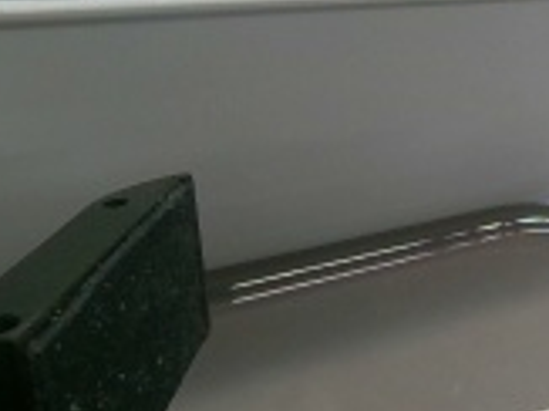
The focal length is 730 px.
Operator: What's the depth to the spot at pixel 422,271 (cm)?
Robot: 18.0 cm
Operator: What's the depth to the spot at pixel 220,197 (cm)?
Robot: 15.2 cm
Operator: What's the depth to the spot at pixel 5,227 (cm)?
Robot: 14.0 cm
Operator: What's the depth to the spot at pixel 257,362 (cm)?
Robot: 16.0 cm
Operator: What's the depth to the spot at pixel 271,96 (cm)?
Robot: 13.4 cm
Operator: What's the depth to the spot at pixel 355,207 (cm)?
Robot: 17.1 cm
